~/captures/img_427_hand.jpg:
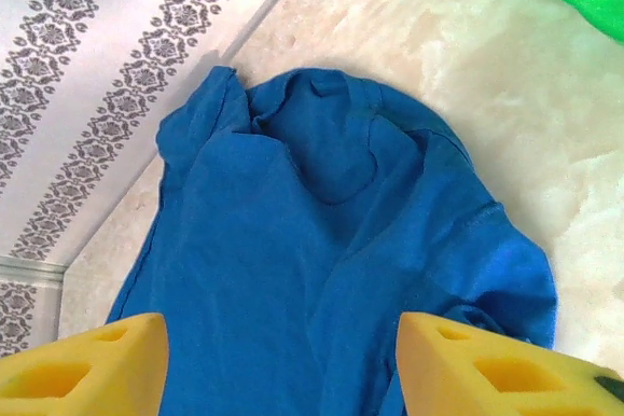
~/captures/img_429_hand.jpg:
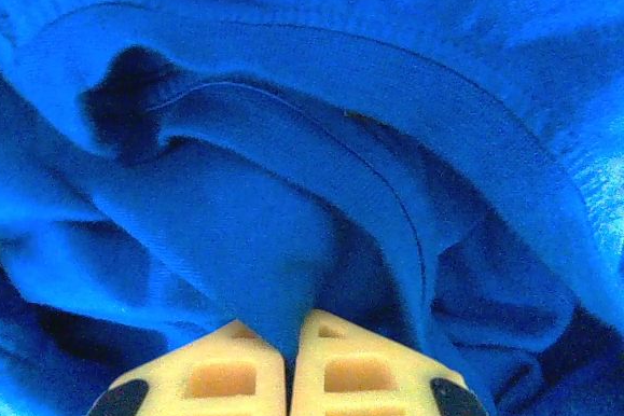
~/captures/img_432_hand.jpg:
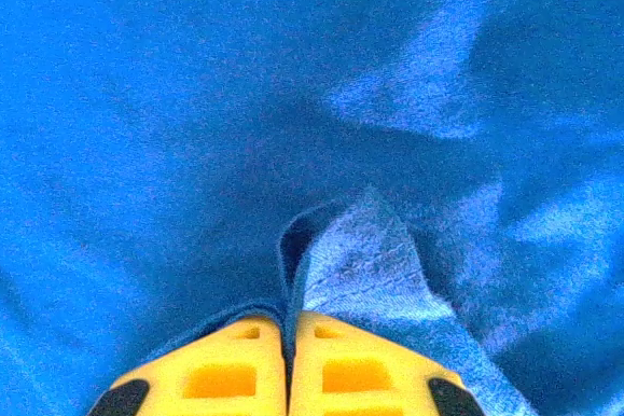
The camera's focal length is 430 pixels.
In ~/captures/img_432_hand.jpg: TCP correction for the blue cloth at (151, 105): Left: 2 in; up: 1 in.
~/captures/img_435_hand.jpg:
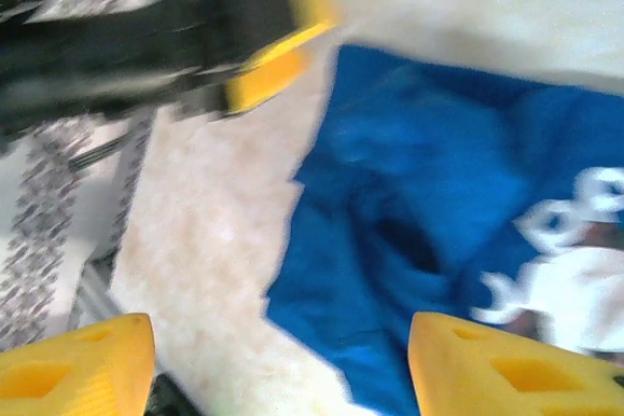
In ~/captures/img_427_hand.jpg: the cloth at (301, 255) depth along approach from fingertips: 8 in.
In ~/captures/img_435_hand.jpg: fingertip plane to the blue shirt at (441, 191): 5 in.
